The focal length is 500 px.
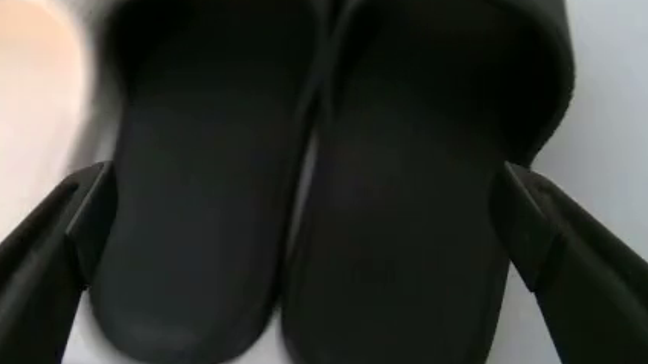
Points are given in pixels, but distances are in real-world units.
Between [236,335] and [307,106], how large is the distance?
4.69 inches

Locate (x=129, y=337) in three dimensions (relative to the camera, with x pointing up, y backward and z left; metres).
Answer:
(-0.069, -0.211, 0.086)

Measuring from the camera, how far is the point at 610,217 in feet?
0.930

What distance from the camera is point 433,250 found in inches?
9.04

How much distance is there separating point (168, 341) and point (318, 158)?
0.363 ft

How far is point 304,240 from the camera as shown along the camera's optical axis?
0.230 metres

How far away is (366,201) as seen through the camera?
23.8cm

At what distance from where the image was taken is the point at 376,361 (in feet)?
0.683

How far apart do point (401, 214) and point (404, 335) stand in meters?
0.055

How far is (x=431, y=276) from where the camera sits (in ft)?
0.736

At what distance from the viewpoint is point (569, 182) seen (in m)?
0.289

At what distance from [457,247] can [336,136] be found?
77 millimetres

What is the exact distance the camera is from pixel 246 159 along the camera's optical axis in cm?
24.6

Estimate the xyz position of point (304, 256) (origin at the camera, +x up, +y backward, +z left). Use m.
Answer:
(-0.034, -0.227, 0.009)

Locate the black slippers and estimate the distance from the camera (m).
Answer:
[326, 158], 0.246 m
